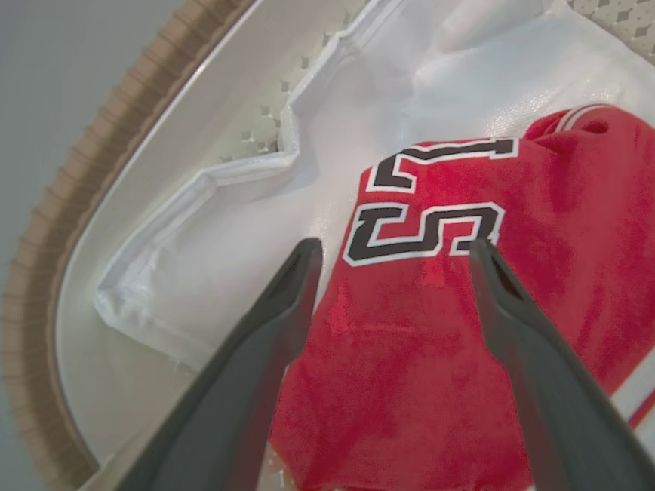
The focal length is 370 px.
what is the distance from camera to the point at (450, 342) minus the distance to the basket seen at (99, 143)
(Unit: m) Answer in JSON. Answer: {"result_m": 0.028}
Which is the far one, the point at (521, 363) or the jersey seen at (430, 333)? Answer in JSON. Answer: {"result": "jersey seen at (430, 333)"}
The liner seen at (205, 220) is how far from the camera? (Unit: m) Answer in JSON. Answer: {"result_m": 0.149}
